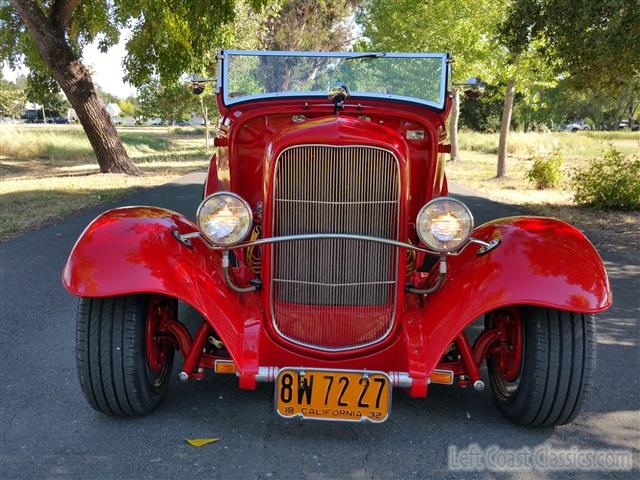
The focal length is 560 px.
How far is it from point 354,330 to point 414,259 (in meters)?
0.63

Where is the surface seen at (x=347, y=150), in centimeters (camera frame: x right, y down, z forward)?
(13, -43, 268)

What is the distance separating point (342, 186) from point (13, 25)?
16023mm

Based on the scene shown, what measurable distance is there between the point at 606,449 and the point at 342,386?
135cm

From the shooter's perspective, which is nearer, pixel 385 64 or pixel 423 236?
pixel 423 236

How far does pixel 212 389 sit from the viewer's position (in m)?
3.30

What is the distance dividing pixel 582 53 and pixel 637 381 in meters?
5.66

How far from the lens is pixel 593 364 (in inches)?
108

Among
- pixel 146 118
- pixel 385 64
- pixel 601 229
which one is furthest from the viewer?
pixel 146 118

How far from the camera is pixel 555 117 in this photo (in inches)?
2138

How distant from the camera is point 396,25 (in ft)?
61.8

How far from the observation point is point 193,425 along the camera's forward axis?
2.90m

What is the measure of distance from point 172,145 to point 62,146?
10265 millimetres

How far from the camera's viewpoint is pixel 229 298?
9.59 feet

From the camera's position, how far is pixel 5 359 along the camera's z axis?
3.67 meters

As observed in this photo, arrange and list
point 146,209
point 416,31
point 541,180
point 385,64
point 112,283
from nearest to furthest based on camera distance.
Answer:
point 112,283 < point 146,209 < point 385,64 < point 541,180 < point 416,31

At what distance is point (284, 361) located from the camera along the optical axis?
2.82 m

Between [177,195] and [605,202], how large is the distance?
321 inches

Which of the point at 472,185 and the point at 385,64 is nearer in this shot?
the point at 385,64

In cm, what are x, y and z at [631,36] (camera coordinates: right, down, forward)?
(366, -239, 658)

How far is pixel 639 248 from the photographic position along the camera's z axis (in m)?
7.34

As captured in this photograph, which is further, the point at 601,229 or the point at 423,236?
the point at 601,229

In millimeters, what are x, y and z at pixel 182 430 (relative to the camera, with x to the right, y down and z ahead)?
(-698, 967, 2848)
